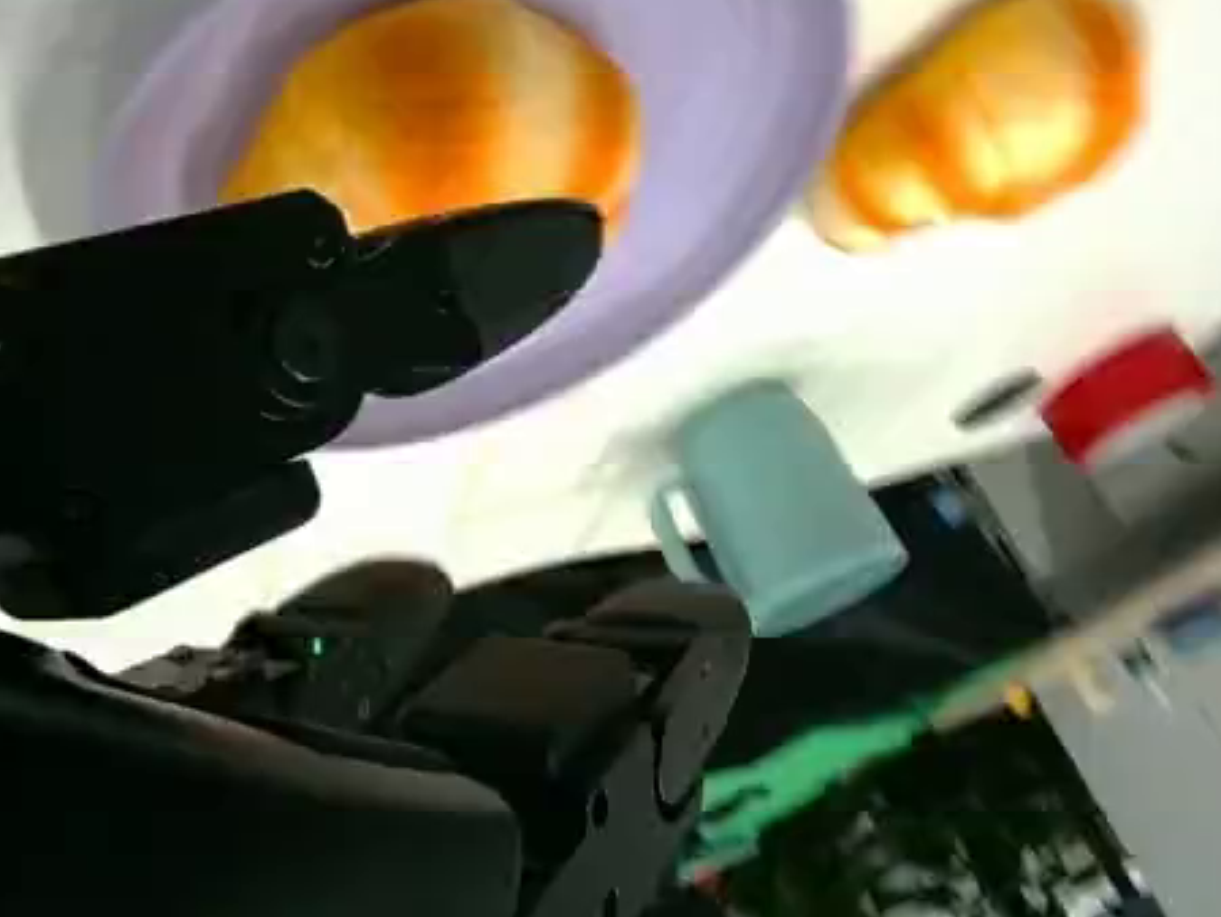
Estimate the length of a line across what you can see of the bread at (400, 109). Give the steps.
True size ≈ 8.0 cm
Opposite edges: (263, 111), (638, 107)
Size in the image = √((638 - 263)² + (111 - 107)²) = 375 px
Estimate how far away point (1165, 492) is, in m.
2.095
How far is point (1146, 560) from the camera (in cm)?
214.0
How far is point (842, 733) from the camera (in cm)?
105.1
